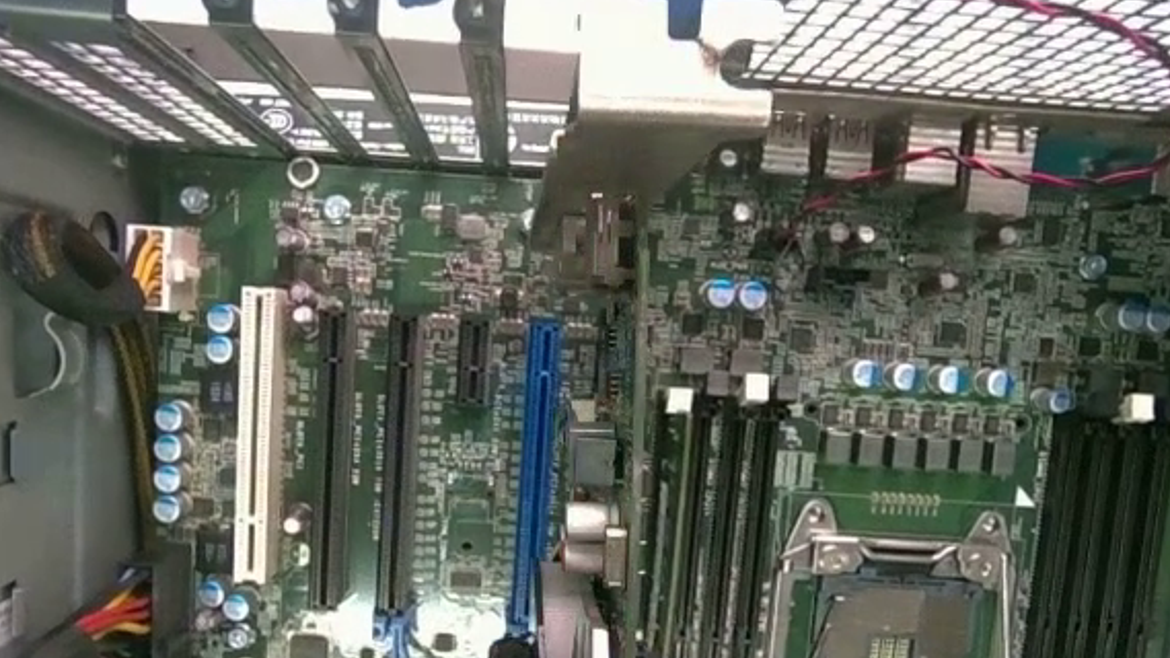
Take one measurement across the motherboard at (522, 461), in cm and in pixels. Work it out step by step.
Real size ≈ 27.3 cm
Edges: (156, 455), (1046, 472)
Apparent size = sqrt((1046 - 156)^2 + (472 - 455)^2) = 890 px
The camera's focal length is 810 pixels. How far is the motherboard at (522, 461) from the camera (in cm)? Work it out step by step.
Depth = focal length * real size / apparent size = 810 * 27.3 / 890 = 24.8 cm
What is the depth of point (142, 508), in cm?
24.4
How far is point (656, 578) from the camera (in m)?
0.247
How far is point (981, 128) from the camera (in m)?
0.210
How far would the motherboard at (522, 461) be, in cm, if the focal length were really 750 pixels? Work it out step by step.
Depth = focal length * real size / apparent size = 750 * 27.3 / 890 = 23.0 cm
